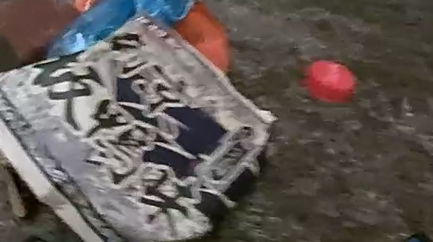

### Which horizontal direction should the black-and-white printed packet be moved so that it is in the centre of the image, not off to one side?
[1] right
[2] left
[1]

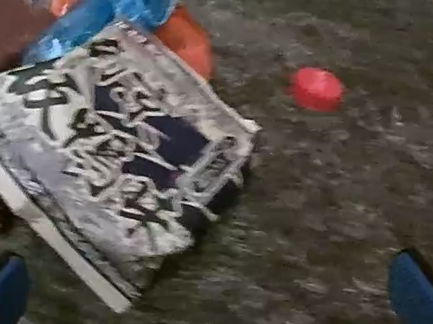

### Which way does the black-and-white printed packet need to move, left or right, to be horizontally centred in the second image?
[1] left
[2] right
[2]

